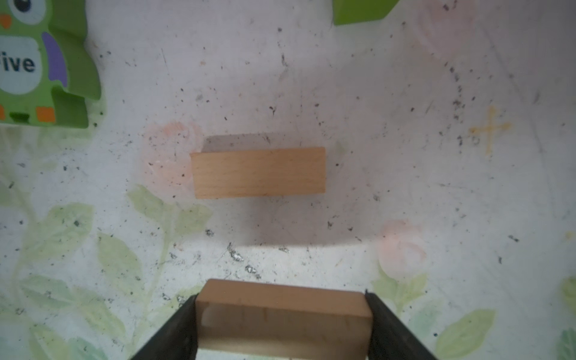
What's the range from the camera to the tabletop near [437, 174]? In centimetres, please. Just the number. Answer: 13.1
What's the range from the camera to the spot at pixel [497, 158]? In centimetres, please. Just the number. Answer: 13.0
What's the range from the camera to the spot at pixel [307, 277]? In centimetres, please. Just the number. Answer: 14.1
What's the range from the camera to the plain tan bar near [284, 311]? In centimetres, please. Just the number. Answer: 8.4
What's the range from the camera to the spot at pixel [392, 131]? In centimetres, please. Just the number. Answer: 12.5
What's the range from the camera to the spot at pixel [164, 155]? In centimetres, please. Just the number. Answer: 12.5
